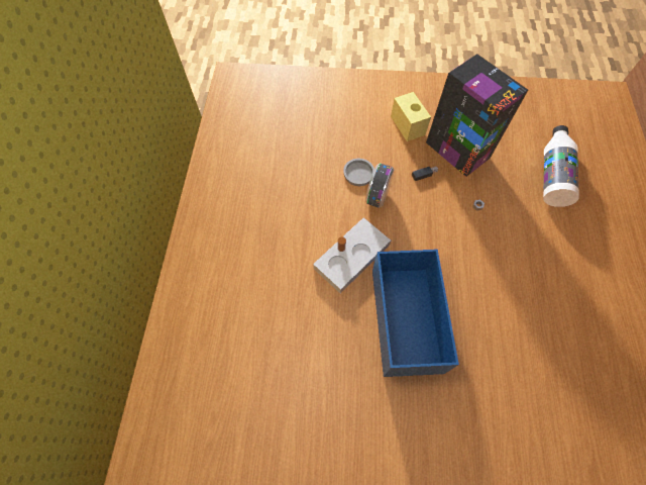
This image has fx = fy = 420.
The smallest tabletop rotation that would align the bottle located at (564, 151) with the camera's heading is 14°.
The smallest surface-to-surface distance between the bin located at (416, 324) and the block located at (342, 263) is 1.2 cm.
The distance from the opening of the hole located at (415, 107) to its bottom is 1.6 cm.
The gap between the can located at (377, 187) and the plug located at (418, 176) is 5.6 cm.
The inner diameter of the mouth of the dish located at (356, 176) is 5.7 cm.
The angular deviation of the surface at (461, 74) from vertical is 89°.
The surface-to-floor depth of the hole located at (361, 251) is 0.5 cm.
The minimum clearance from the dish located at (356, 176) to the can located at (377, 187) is 0.9 cm.
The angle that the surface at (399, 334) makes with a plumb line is 90°.
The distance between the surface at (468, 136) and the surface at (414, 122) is 12.6 cm.
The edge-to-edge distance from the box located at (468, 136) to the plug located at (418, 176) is 3.5 cm.
